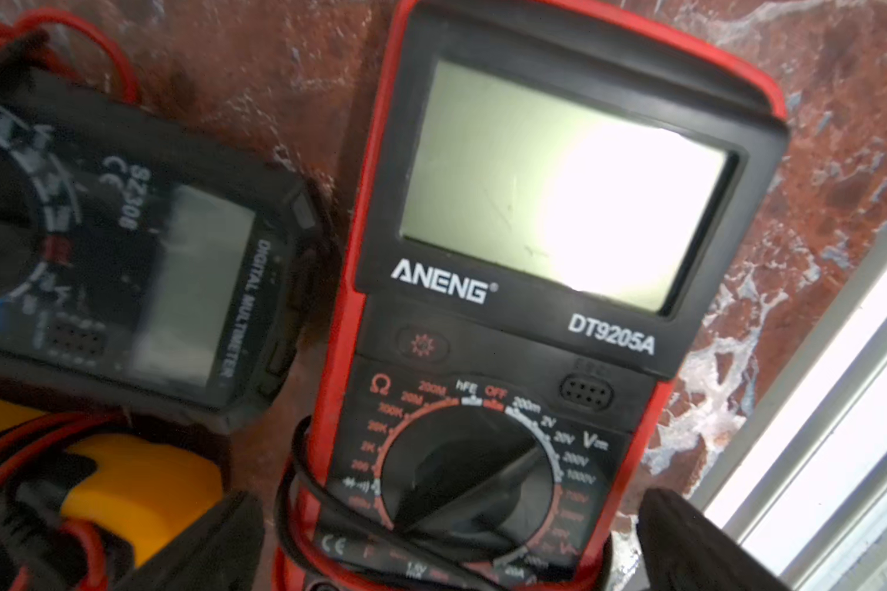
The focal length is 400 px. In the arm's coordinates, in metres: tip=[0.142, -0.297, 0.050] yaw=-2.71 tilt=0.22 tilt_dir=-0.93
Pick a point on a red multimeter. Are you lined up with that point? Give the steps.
Red multimeter: at (529, 303)
Going straight down, the gripper lands at: (449, 500)
Error right in the image ~ 0.018 m
Error up in the image ~ 0.047 m
Image right, in the arm's axes = (cos(yaw), sin(yaw)) = (cos(-2.71), sin(-2.71)) = (-0.908, -0.418)
Image up, in the arm's axes = (-sin(yaw), cos(yaw)) = (0.418, -0.908)
Move = error right * image right + error up * image up = 0.018 * (-0.908, -0.418) + 0.047 * (0.418, -0.908) = (0.003, -0.050) m
Target = tip + move = (0.142, -0.297) + (0.003, -0.050) = (0.145, -0.347) m
Length of the move = sqrt(0.003**2 + (-0.050)**2) = 0.050 m
Lined up (within 0.02 m)? 0.050 >= 0.02, so no
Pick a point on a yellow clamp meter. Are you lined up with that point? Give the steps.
Yellow clamp meter: at (131, 480)
Going straight down, the gripper lands at: (449, 500)
Error right in the image ~ -0.090 m
Error up in the image ~ -0.005 m, ignoring height (the point only appears above the landing spot because of the viewpoint)
Image right, in the arm's axes = (cos(yaw), sin(yaw)) = (cos(-2.71), sin(-2.71)) = (-0.908, -0.418)
Image up, in the arm's axes = (-sin(yaw), cos(yaw)) = (0.418, -0.908)
Move = error right * image right + error up * image up = -0.090 * (-0.908, -0.418) + (-0.005) * (0.418, -0.908) = (0.080, 0.042) m
Target = tip + move = (0.142, -0.297) + (0.080, 0.042) = (0.222, -0.255) m
Length of the move = sqrt(0.080**2 + 0.042**2) = 0.090 m
Lined up (within 0.02 m)? 0.090 >= 0.02, so no
